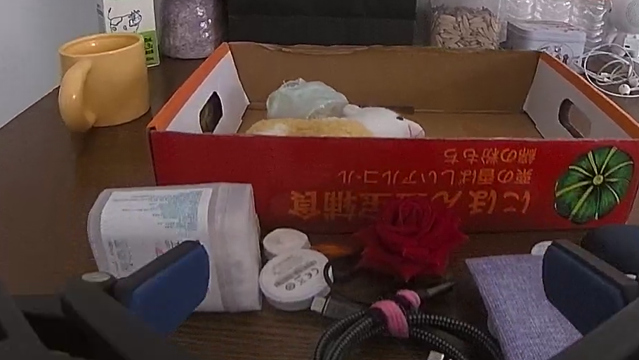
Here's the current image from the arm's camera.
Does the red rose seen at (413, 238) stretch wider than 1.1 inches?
yes

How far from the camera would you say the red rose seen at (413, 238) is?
roughly 11 inches

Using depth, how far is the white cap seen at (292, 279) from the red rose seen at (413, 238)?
roughly 3 inches

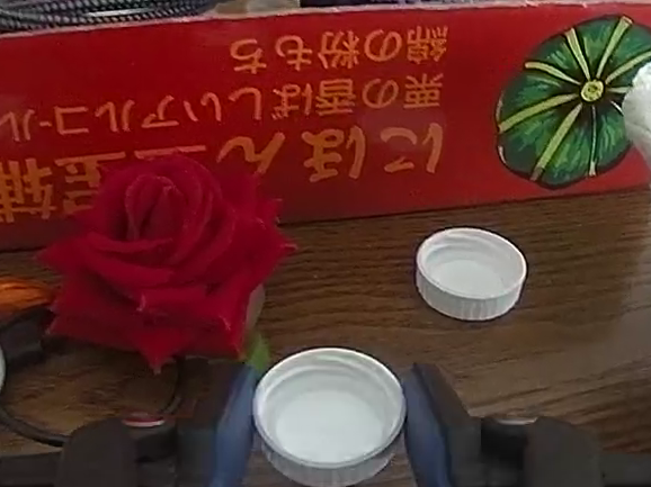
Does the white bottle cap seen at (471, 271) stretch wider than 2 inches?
no

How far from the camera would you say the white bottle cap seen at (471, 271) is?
roughly 9 inches

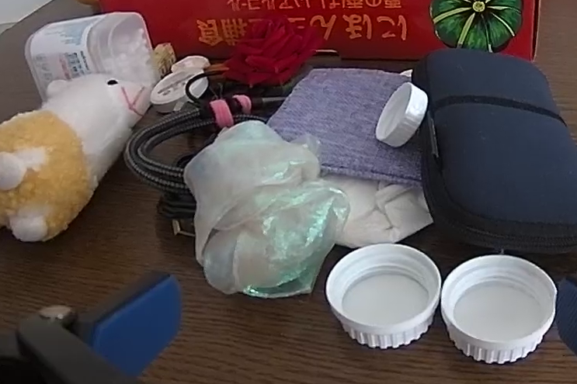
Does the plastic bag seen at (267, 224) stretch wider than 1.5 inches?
yes

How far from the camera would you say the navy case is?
roughly 8 inches

